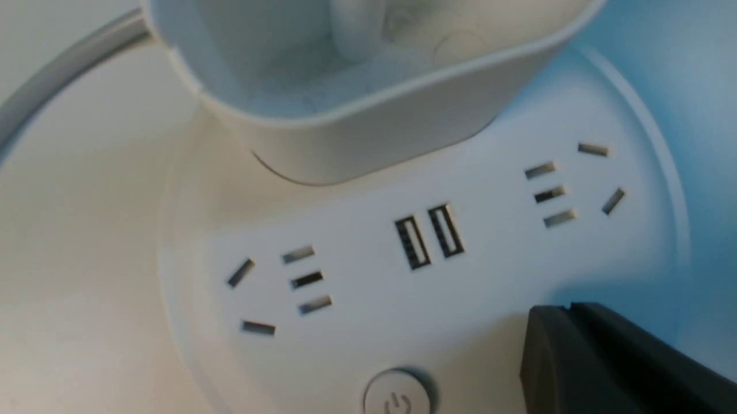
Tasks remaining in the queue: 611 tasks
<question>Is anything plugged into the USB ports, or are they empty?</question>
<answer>They are empty.</answer>
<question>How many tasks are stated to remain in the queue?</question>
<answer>611 tasks</answer>
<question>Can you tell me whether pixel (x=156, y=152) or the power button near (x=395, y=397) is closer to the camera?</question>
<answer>the power button near (x=395, y=397)</answer>
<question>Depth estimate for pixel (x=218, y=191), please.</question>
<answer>5.4in</answer>
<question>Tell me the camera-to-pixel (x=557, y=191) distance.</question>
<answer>5.4in</answer>
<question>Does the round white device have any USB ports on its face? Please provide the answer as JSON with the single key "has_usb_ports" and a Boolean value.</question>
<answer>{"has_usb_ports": true}</answer>
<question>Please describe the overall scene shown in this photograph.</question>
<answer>The photograph is a close view of a round white power strip with socket slots, two USB ports and a round button marked with a power symbol. A white, open-topped, container-like part rises from it, and a grey cable or tube-like item is visible at the upper left. A dark object intrudes at the lower right, and the surroundings shift from beige on the left to blue on the right.</answer>
